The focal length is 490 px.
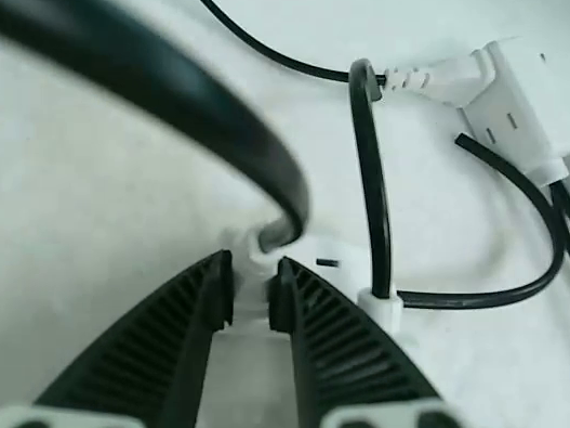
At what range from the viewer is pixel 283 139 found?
0.584 feet

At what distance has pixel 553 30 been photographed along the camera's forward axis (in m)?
0.25

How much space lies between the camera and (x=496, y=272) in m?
0.18

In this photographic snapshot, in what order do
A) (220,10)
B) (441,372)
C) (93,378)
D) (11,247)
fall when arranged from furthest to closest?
(220,10)
(441,372)
(11,247)
(93,378)

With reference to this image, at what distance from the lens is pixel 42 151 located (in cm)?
14.9

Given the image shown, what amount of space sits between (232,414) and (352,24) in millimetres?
163

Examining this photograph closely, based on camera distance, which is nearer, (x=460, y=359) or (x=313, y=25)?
(x=460, y=359)

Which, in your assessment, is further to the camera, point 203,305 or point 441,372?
point 441,372

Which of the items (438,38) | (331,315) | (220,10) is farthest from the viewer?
(438,38)

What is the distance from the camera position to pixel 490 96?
19.2cm

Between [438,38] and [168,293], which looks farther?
[438,38]

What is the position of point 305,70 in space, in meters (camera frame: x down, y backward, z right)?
(-0.055, -0.188, 0.008)

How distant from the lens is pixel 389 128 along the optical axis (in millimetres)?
195

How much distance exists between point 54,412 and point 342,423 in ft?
0.15

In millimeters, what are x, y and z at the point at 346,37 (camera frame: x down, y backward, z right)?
(-75, -208, 26)

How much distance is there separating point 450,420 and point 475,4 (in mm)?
224

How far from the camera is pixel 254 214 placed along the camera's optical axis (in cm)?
16.3

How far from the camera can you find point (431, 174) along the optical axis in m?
0.19

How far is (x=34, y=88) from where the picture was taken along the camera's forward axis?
0.16 metres

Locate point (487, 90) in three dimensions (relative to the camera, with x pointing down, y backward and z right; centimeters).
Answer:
(-4.8, -19.3, 7.9)

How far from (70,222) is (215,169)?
0.159ft

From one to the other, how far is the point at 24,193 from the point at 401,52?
0.16 metres

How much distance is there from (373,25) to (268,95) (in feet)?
0.22
